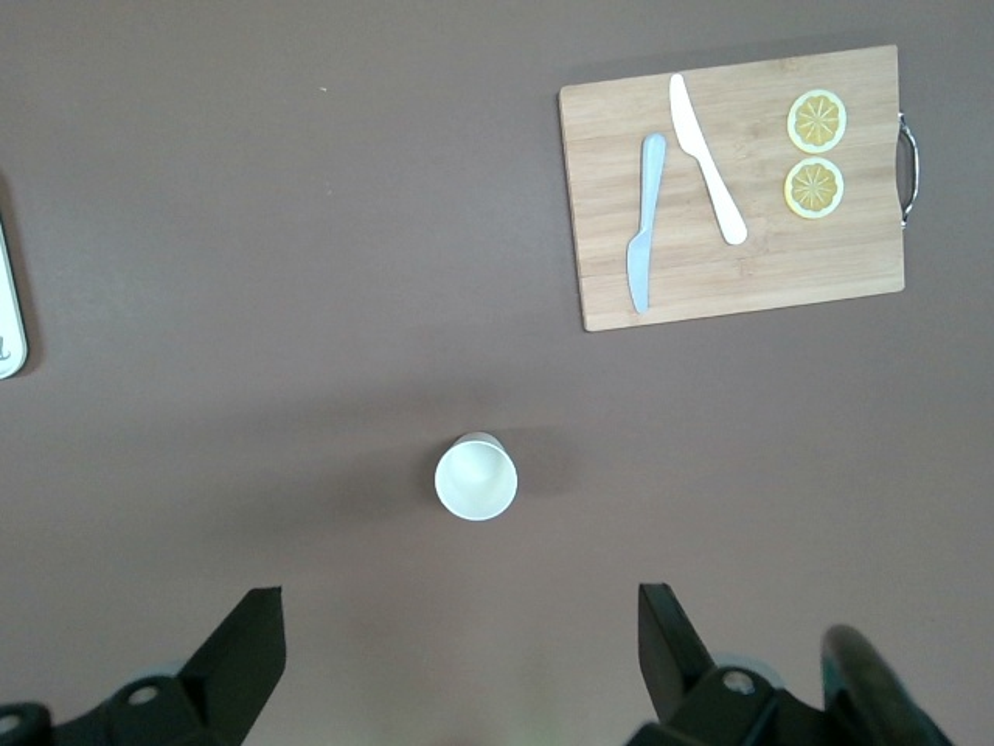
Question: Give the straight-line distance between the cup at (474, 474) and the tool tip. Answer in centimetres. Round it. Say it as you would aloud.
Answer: forty-one centimetres

